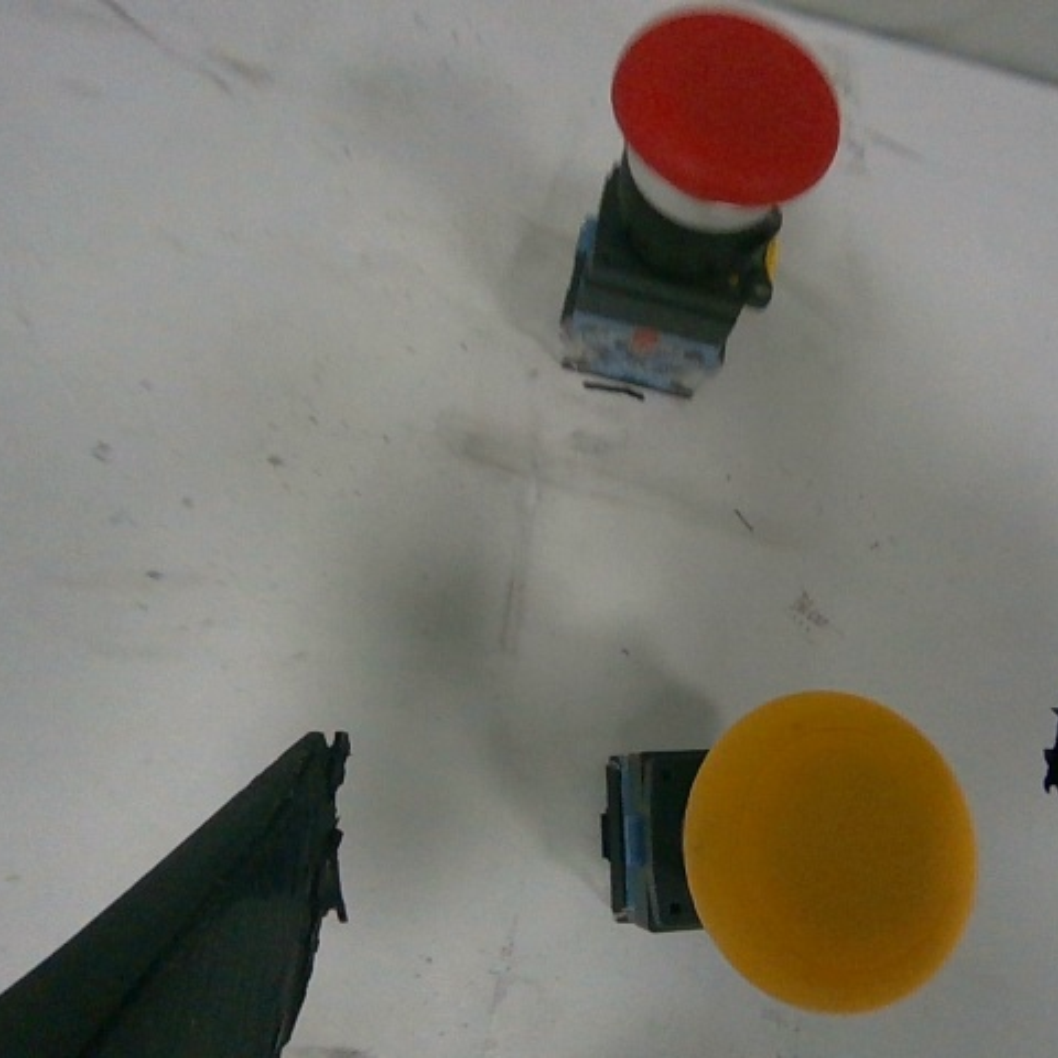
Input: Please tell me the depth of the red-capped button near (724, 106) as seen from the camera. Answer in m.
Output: 0.143m
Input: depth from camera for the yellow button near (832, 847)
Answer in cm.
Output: 10.7cm
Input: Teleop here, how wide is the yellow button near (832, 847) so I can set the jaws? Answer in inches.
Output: 1.5in
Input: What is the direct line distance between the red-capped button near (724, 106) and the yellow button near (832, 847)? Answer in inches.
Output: 4.5in
